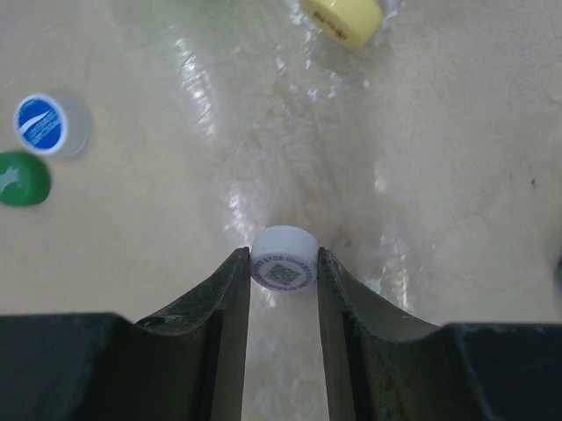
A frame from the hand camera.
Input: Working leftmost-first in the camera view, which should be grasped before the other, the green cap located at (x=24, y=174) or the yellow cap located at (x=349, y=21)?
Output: the green cap
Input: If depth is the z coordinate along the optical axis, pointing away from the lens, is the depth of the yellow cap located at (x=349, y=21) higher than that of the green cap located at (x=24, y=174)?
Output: no
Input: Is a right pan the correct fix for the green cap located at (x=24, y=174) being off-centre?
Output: no
